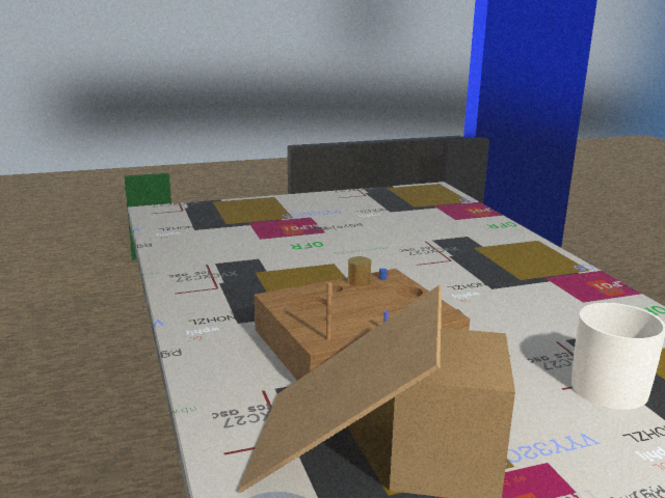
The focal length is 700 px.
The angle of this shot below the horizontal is 21 degrees.
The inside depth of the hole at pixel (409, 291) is 1.1 cm.
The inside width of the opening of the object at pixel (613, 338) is 8.3 cm.
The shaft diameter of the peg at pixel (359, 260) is 3.1 cm.
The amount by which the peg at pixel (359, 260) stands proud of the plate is 3.1 cm.
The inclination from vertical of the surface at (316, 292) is 88 degrees.
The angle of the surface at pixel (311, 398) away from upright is 49 degrees.
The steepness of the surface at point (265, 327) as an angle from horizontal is 90 degrees.
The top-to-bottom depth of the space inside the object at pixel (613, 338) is 7.8 cm.
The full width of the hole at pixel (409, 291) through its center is 3.5 cm.
